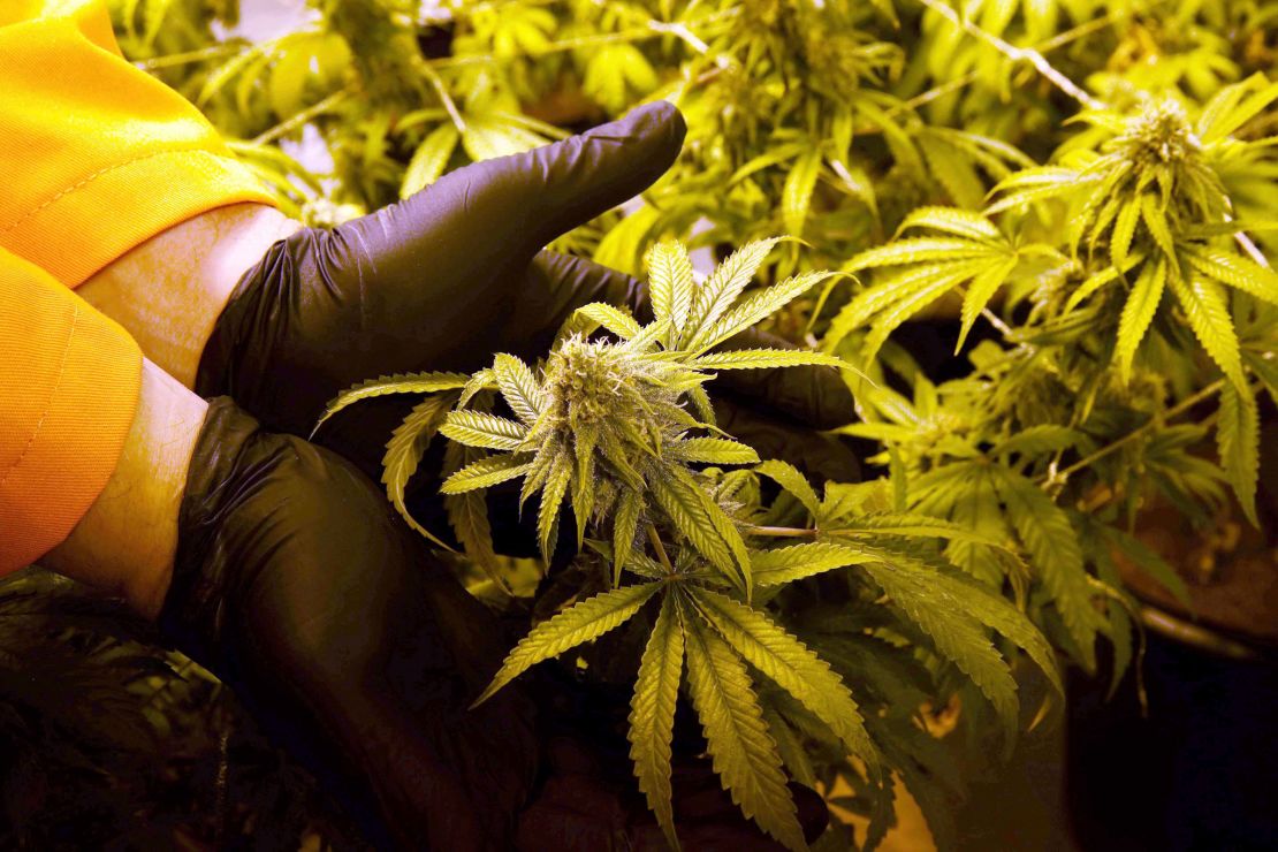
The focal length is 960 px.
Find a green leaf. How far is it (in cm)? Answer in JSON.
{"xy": [1054, 555], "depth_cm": 31.6}
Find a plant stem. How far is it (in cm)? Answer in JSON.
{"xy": [1135, 433], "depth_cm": 33.3}
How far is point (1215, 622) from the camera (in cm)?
40.4
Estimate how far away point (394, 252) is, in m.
0.30
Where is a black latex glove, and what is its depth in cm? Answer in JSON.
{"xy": [462, 291], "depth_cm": 30.1}
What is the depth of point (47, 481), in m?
0.23
